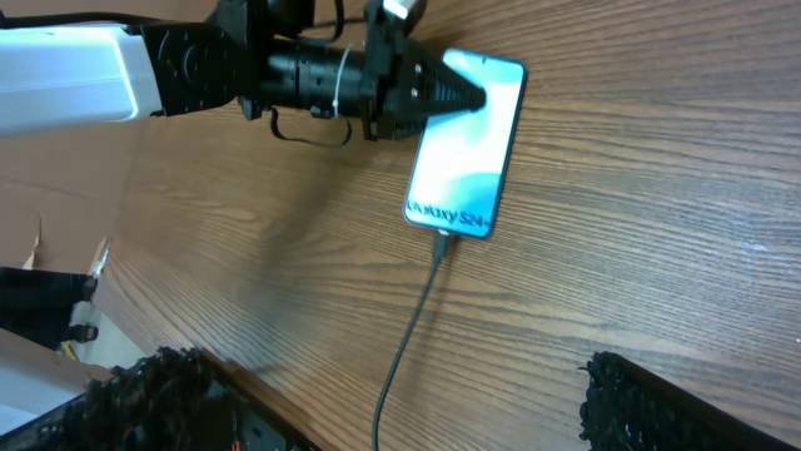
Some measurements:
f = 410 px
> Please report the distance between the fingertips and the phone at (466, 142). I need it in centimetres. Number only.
28.6
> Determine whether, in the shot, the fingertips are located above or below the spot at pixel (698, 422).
above
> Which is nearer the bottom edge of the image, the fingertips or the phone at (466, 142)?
the fingertips
